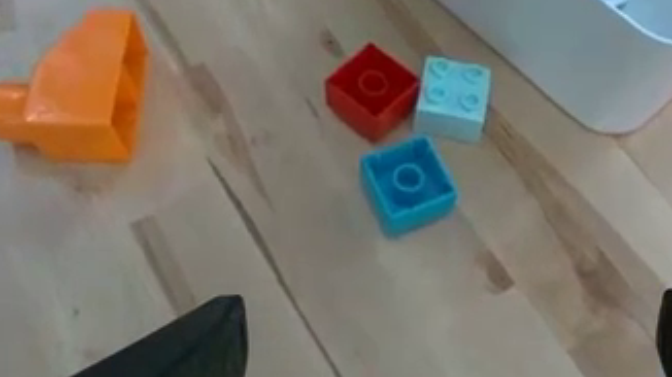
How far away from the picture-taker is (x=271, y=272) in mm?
292

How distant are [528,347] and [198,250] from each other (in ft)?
0.48

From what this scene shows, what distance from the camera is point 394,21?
35.7cm

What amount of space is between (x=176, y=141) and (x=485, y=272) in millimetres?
155

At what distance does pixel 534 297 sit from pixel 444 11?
164 millimetres

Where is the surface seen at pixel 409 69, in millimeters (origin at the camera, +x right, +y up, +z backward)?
(35, 55, -312)

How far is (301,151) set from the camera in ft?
1.05

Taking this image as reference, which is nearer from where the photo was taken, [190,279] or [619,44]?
[619,44]

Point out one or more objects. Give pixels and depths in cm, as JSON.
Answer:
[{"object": "blue brick", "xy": [409, 186], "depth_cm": 29.4}]

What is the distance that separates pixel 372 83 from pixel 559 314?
135 mm

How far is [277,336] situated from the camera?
0.28 metres

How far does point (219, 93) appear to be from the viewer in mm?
336

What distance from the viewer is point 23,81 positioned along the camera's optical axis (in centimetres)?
34.0

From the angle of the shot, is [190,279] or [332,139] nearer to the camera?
[190,279]

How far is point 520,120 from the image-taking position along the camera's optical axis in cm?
32.8

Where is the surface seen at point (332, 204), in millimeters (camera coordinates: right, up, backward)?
(-1, -8, -307)

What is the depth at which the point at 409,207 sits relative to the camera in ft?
0.95

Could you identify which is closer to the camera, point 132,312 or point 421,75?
point 132,312
